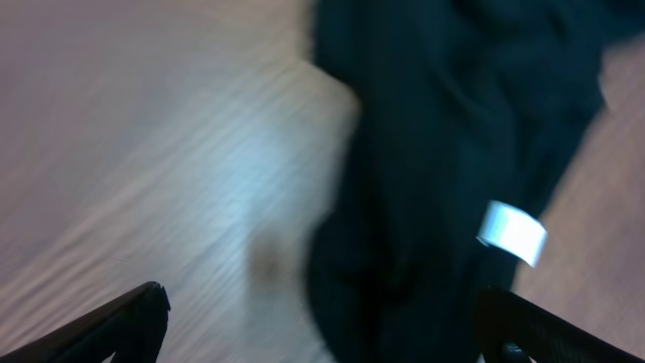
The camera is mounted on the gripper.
Left or right: which way must the jaws travel to line up with the black garment seen at (x=469, y=72)?
My answer: right.
Operator here: in the gripper camera, should I jog up or down to aim at the black garment seen at (x=469, y=72)?
Nudge it up.
How far does the hand have to reach forward to get level with the black garment seen at (x=469, y=72) in centimeters? Round it.
Roughly 16 cm ahead of the tips.
